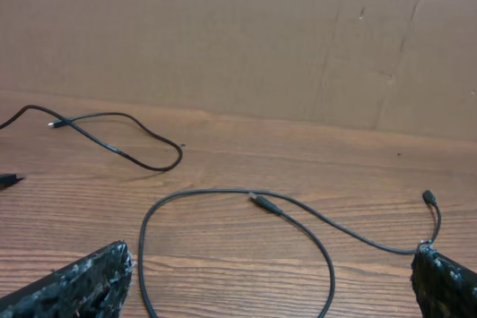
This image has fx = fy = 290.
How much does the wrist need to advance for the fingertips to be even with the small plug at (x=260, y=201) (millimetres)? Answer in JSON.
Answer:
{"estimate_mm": 239}
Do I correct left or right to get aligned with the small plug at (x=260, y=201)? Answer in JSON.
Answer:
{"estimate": "left"}
